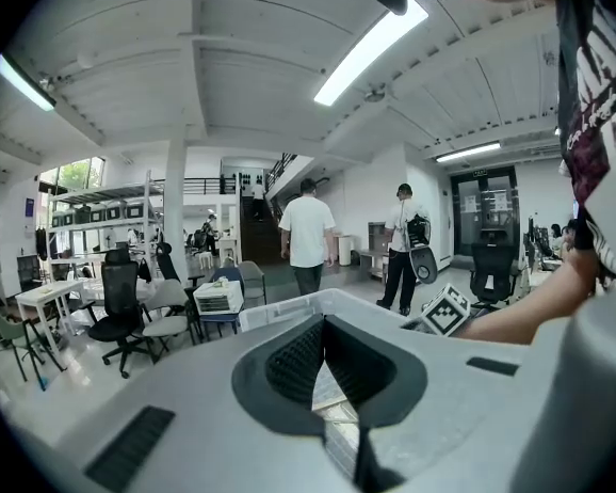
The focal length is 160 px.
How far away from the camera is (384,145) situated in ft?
8.688

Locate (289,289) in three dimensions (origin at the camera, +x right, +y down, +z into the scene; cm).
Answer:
(-32.9, 75.6, 277.3)

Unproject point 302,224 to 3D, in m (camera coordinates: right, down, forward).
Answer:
(-0.063, -0.230, 1.676)

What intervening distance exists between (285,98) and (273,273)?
3132 mm

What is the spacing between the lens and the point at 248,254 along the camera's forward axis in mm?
4358

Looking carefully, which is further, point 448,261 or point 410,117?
point 448,261

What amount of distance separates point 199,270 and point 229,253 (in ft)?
2.913

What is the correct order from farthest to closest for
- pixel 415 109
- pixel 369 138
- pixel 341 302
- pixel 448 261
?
pixel 448 261 > pixel 369 138 > pixel 415 109 > pixel 341 302

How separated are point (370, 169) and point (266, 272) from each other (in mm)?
3288

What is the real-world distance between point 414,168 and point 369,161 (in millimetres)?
982

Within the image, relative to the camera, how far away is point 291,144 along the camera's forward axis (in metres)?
2.488

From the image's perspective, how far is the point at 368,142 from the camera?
259.5 centimetres

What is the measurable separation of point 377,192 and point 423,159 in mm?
1305

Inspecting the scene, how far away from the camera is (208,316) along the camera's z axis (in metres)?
1.383

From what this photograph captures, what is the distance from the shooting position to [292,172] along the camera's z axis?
13.046 feet

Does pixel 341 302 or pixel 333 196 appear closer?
pixel 341 302

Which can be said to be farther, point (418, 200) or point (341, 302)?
point (418, 200)

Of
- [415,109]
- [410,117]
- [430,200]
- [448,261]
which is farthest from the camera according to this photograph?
[448,261]

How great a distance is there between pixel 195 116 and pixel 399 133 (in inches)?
127.81

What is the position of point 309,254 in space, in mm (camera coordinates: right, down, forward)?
(17, 86, 1724)

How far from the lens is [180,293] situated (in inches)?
52.92

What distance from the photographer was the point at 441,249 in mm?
3310

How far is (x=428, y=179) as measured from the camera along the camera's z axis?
280.7 centimetres
